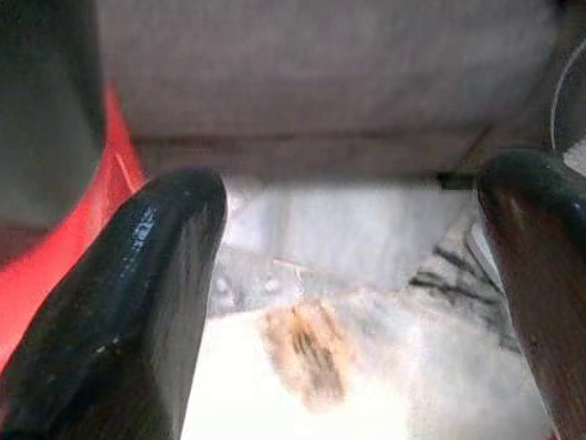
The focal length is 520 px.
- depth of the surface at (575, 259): 6.9 centimeters.
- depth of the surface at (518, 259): 8.6 centimeters.
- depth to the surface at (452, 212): 94.8 centimeters.
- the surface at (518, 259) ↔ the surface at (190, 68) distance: 52.2 centimeters.
